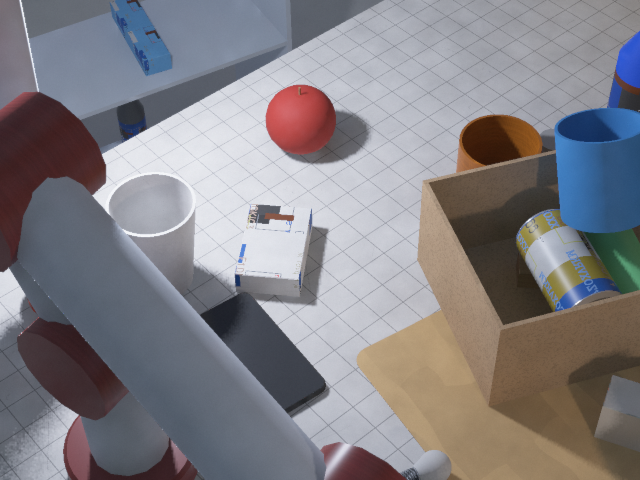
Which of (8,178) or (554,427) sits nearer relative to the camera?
(8,178)

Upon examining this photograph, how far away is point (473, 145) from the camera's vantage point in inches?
51.96

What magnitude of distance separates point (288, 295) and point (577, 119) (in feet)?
1.14

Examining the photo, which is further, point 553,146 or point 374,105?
point 374,105

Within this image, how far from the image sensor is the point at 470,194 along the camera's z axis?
1.21m

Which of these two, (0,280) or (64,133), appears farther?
(0,280)

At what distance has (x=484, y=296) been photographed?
107.3cm

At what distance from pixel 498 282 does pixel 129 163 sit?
455 mm

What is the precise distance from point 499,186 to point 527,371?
0.21 meters

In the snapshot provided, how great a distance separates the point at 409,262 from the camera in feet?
4.14

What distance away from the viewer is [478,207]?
4.021 ft

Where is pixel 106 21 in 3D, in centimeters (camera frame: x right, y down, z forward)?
(-39.6, -40.5, 216.7)

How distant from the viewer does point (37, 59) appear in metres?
2.10

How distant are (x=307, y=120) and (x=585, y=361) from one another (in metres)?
0.42

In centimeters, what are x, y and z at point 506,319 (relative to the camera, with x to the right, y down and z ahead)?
(19.2, 8.2, 120.3)

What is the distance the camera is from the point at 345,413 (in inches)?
44.61

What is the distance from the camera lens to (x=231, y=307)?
1.21 metres
